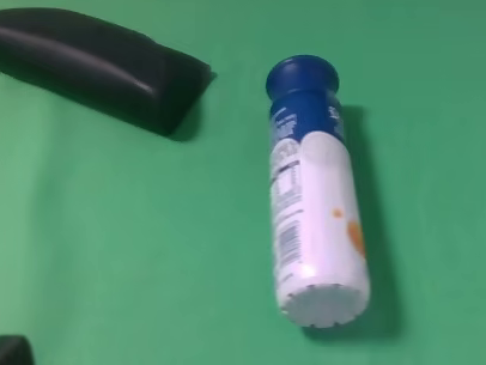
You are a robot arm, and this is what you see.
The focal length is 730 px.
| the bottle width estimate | 48 millimeters. |
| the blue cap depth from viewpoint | 468 millimeters. |
